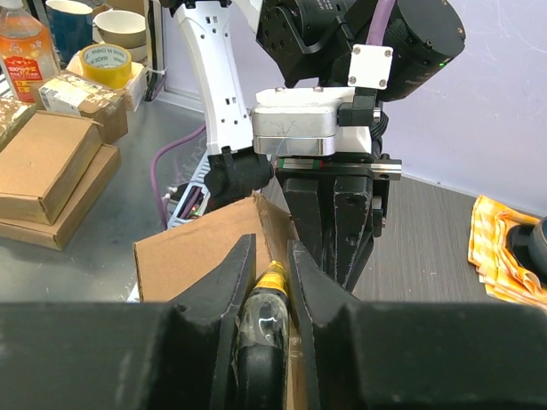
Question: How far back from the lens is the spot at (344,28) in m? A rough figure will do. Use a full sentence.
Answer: The spot at (344,28) lies at roughly 0.25 m from the camera.

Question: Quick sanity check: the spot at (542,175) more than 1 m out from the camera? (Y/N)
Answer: N

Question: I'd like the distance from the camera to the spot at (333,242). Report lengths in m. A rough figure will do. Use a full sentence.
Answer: Relative to the camera, the spot at (333,242) sits at a depth of 0.24 m.

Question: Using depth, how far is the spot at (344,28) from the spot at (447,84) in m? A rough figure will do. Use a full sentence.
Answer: As the crow flies, the spot at (344,28) to the spot at (447,84) is 0.52 m.

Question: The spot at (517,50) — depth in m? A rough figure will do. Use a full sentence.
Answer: The depth of the spot at (517,50) is 0.61 m.

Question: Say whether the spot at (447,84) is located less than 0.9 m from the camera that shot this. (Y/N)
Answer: Y

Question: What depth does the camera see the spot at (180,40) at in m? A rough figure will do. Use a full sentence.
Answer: In camera coordinates, the spot at (180,40) has a depth of 0.71 m.

